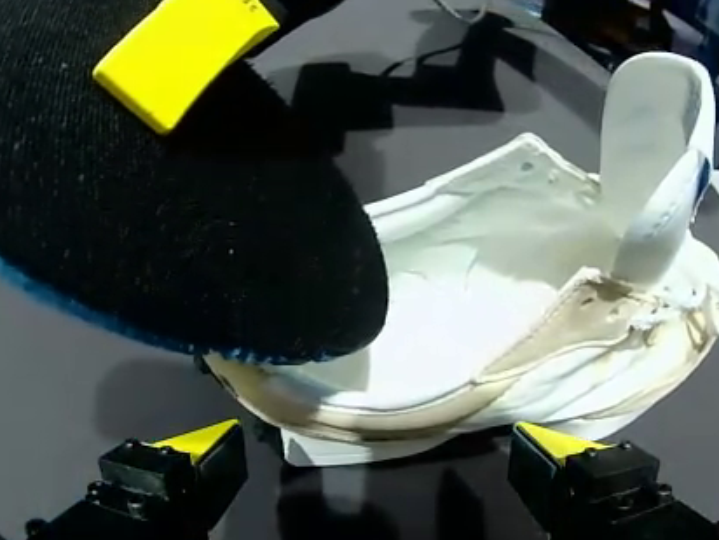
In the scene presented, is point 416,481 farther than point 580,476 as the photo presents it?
Yes

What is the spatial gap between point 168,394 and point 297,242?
0.170m

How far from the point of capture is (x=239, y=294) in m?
0.064

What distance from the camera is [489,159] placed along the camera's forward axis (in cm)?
11.8

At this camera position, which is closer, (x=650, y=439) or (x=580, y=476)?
(x=580, y=476)

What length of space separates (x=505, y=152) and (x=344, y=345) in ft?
0.270

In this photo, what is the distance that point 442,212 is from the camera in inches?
5.47

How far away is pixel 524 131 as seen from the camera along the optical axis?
30.3 centimetres

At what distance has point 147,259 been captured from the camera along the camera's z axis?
0.163 ft

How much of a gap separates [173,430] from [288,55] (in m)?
0.458

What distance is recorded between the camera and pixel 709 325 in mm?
120

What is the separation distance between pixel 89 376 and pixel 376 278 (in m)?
0.228

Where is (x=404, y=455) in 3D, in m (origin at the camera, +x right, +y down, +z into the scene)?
(0.020, 0.090, 0.164)

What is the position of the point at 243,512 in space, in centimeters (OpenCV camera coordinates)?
(-6.3, 12.2, 15.4)

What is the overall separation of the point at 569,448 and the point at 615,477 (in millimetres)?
23

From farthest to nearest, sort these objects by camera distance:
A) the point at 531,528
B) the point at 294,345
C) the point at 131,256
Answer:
the point at 531,528, the point at 294,345, the point at 131,256

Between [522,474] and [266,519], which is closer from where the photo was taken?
[522,474]

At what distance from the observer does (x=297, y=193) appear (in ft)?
0.290

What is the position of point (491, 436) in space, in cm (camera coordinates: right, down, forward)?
(6.6, 8.5, 16.7)

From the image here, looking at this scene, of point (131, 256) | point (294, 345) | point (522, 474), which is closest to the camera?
point (131, 256)

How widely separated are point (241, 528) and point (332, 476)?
2.30 inches

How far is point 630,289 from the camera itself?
0.091 meters

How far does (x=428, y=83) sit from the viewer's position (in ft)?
1.180
